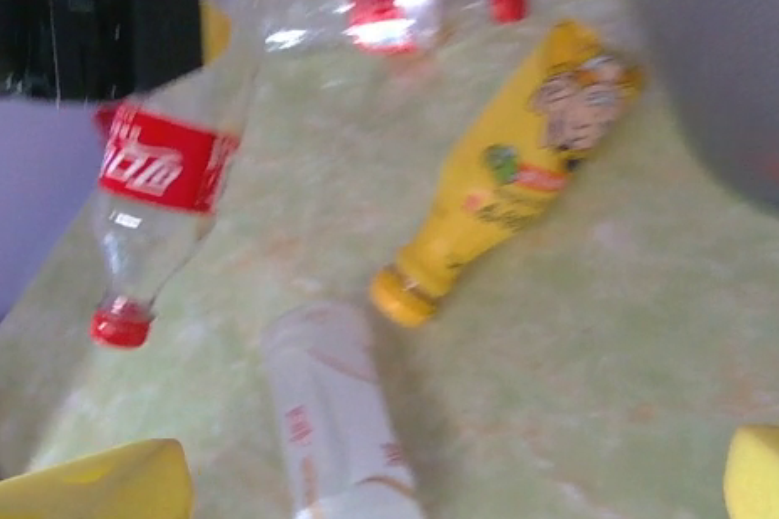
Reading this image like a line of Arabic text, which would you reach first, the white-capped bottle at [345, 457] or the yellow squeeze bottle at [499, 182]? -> The yellow squeeze bottle
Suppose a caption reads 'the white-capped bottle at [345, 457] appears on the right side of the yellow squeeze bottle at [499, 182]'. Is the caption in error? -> Yes
